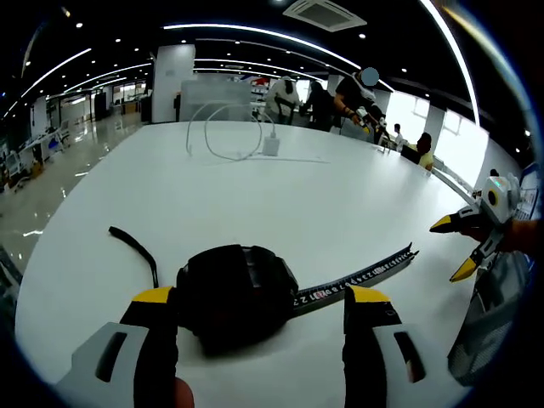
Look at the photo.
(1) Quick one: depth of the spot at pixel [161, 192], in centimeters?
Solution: 29.0 cm
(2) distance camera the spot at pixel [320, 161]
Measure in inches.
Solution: 22.2 in
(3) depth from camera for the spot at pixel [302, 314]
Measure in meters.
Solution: 0.157 m
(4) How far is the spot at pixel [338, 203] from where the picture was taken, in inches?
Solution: 13.9 in
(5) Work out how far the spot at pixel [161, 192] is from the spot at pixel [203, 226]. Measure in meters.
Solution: 0.128 m
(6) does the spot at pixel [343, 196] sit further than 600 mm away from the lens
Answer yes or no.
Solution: no
